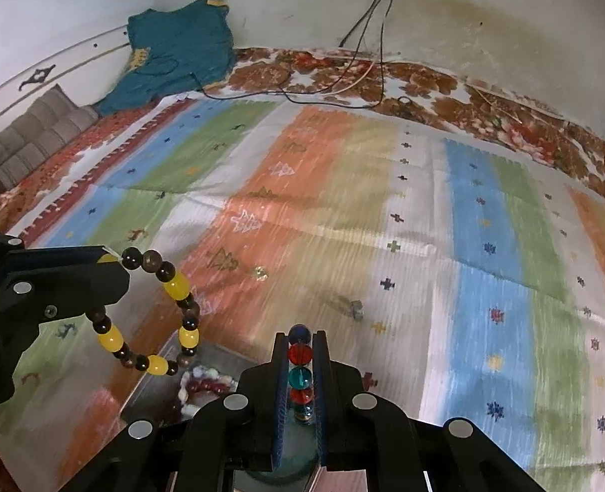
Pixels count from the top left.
d(the surface at (509, 145), the surface at (549, 338)): 0.557 m
the surface at (549, 338)/the surface at (548, 237) farther from lens: the surface at (548, 237)
camera depth of the surface at (99, 121): 0.678 m
